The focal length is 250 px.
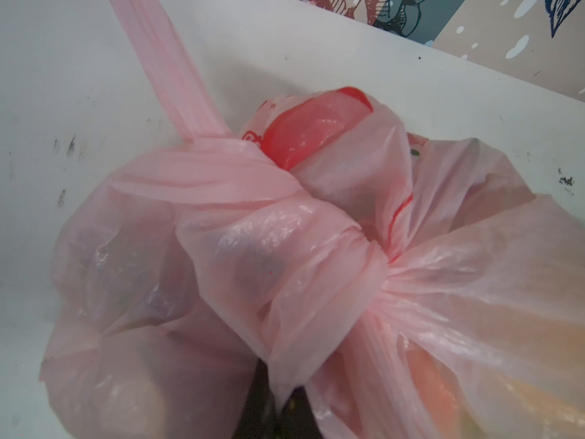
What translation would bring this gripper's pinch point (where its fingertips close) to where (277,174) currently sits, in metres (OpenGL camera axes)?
(0.002, 0.066, -0.001)

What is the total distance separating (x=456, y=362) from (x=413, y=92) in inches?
11.53

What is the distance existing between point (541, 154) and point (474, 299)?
14.82 inches

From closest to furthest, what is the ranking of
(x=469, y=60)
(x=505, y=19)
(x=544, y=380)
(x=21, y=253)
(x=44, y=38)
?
(x=544, y=380), (x=21, y=253), (x=44, y=38), (x=505, y=19), (x=469, y=60)

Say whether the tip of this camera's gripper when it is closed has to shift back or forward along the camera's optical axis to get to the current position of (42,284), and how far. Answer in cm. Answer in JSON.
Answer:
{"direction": "forward", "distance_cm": 5.0}

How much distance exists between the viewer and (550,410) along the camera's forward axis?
9.1 centimetres

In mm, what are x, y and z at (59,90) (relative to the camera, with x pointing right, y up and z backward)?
(-180, 93, -174)

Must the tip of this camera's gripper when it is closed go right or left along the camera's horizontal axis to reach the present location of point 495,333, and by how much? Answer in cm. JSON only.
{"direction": "right", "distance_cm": 7.8}

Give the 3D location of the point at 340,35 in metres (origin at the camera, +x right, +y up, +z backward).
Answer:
(0.054, 0.199, -0.285)

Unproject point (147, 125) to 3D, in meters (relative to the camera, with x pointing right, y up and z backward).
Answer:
(-0.117, 0.071, -0.189)

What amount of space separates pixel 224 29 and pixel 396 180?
0.792 feet

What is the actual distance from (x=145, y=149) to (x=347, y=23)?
0.877 feet

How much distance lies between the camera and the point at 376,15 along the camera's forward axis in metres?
0.311

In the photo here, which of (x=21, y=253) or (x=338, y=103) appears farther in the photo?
(x=21, y=253)

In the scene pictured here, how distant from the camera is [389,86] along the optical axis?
0.289 metres

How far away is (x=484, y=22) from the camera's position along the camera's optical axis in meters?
0.321

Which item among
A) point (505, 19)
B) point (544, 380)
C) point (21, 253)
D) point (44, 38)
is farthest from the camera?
point (505, 19)

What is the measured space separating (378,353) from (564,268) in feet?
0.246

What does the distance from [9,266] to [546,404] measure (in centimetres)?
26.9

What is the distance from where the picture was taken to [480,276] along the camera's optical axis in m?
0.095

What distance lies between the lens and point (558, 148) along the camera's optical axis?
361 millimetres

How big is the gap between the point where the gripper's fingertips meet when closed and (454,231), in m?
0.083

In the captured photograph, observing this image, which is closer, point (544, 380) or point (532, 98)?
point (544, 380)

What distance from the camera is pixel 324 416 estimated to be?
0.291ft

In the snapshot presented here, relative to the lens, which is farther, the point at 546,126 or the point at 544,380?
the point at 546,126

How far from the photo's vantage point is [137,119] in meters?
0.188

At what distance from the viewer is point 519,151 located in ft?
1.090
